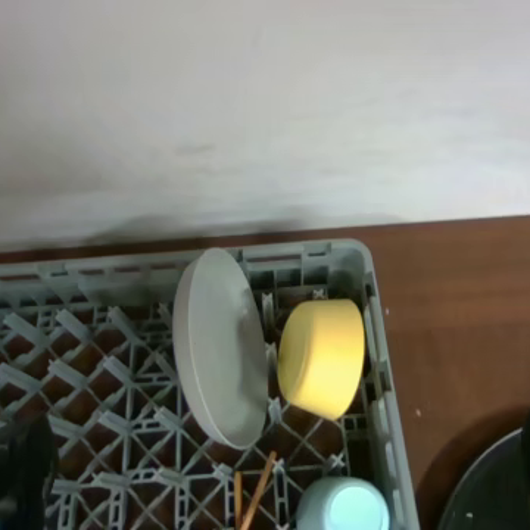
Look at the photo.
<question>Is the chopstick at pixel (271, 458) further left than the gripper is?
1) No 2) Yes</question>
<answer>2) Yes</answer>
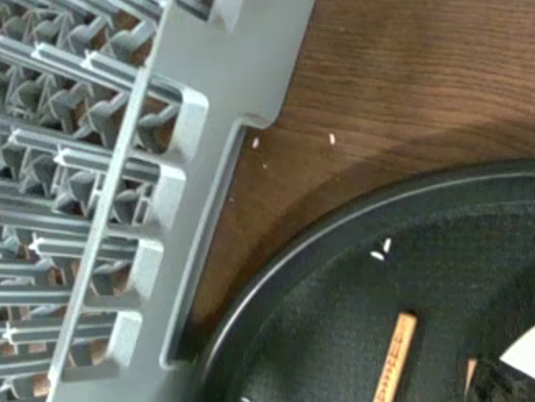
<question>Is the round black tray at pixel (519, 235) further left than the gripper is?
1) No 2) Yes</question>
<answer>1) No</answer>
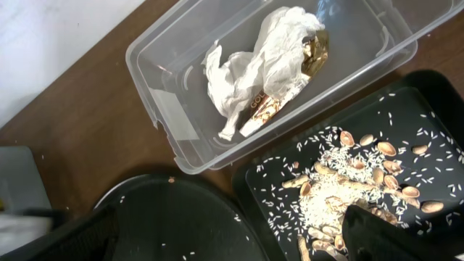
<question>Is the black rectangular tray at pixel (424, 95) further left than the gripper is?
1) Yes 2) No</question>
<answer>2) No</answer>
